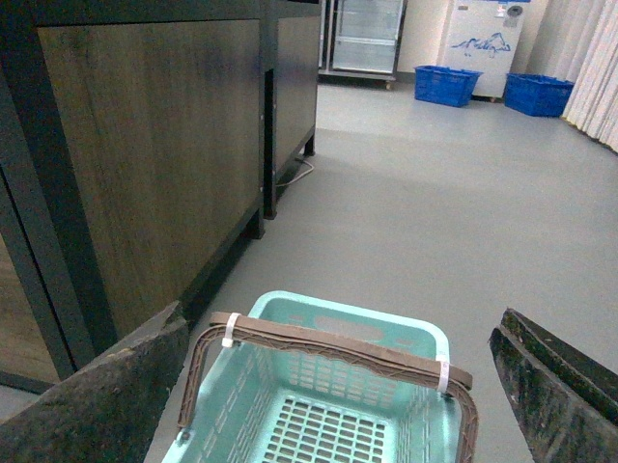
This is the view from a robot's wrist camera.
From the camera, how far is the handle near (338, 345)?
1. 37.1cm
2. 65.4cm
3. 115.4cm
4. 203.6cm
1
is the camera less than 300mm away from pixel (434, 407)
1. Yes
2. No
2
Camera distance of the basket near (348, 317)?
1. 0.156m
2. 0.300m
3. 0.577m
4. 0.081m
3
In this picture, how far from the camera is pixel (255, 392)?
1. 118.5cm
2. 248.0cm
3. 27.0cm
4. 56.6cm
4
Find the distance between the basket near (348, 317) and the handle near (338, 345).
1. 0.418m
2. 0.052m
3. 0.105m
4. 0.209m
4
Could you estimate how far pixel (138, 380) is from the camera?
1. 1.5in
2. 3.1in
2
